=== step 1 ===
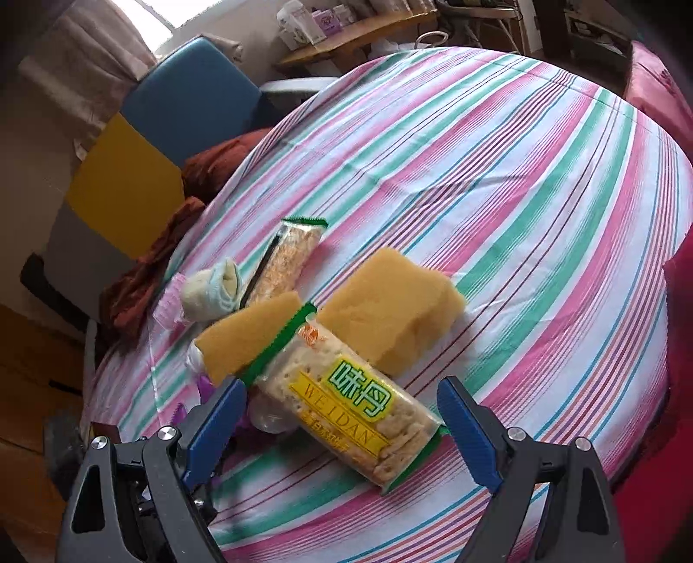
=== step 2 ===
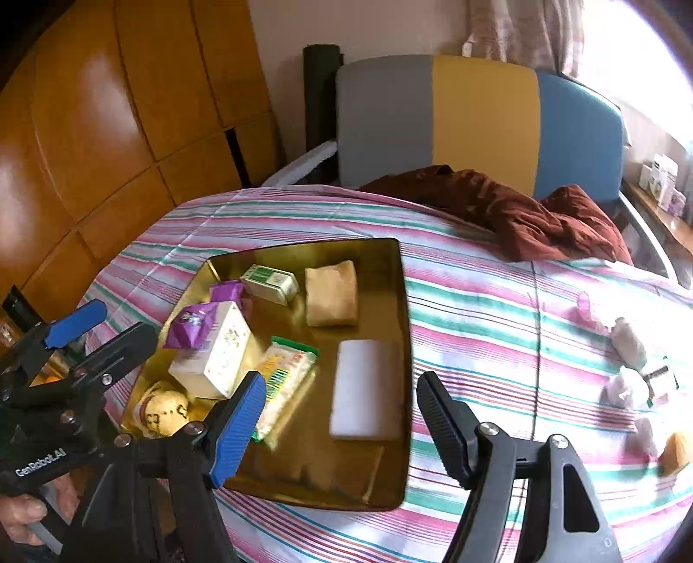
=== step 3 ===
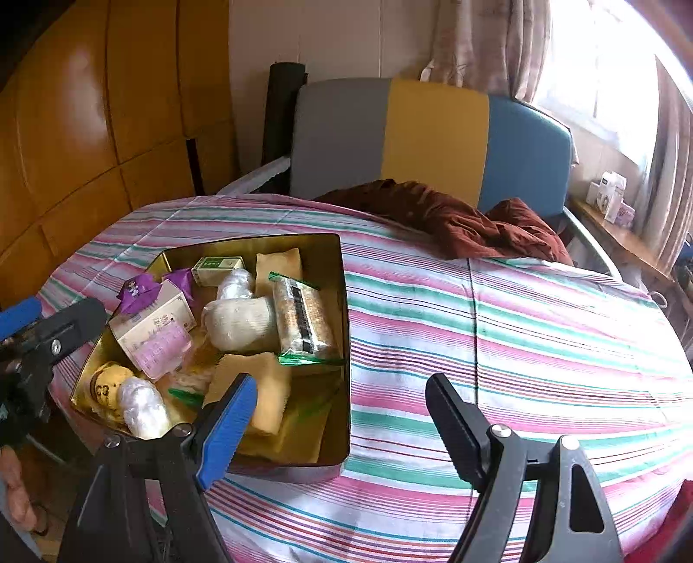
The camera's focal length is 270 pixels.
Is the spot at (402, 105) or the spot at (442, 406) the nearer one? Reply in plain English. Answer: The spot at (442, 406), it seems.
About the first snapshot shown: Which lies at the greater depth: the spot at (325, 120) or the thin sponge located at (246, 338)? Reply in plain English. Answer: I think the spot at (325, 120).
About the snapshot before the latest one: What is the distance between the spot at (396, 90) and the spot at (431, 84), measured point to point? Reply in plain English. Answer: Roughly 13.0 cm in a straight line.
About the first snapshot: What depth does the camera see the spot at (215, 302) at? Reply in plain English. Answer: Roughly 22.6 cm from the viewpoint.
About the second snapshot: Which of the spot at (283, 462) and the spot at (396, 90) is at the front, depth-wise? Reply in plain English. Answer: The spot at (283, 462), it seems.
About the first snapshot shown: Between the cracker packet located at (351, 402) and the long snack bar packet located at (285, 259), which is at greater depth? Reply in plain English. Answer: Farther: the long snack bar packet
